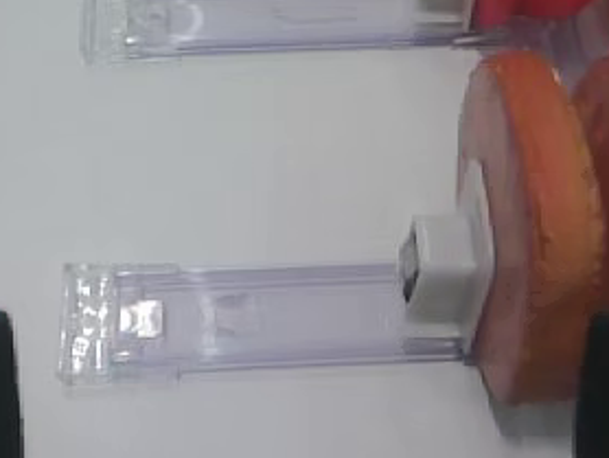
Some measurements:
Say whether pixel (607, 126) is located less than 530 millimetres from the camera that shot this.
yes
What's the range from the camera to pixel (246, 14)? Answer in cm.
about 41.2 centimetres
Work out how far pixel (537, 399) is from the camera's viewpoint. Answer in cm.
about 29.4 centimetres
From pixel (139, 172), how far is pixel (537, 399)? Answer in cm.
about 15.9 centimetres
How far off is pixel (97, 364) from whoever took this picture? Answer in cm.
about 34.0 centimetres
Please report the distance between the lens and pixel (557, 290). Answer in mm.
about 262 millimetres
